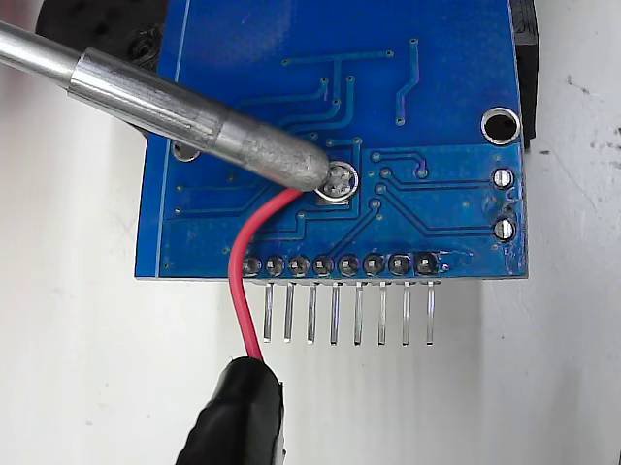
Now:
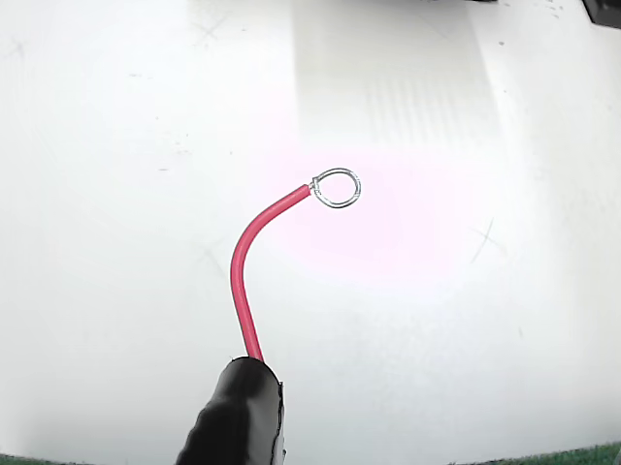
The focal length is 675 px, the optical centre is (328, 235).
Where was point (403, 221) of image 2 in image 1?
out of view
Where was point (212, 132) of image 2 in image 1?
[132, 386]
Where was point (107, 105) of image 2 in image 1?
[35, 329]
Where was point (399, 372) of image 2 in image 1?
out of view
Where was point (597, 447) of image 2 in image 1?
out of view
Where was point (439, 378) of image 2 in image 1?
out of view
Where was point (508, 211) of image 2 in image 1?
out of view
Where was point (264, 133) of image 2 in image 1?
[184, 396]
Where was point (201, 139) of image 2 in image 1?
[121, 395]
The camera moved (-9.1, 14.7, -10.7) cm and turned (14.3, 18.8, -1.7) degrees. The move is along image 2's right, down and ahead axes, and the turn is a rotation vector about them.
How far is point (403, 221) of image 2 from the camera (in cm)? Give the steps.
Same point in image 1: out of view, so can't triangulate
Depth ≈ 26.6 cm
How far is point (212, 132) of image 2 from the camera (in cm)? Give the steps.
Same point in image 1: (132, 386)
Lens distortion: too large to triangulate
Depth ≈ 28.0 cm
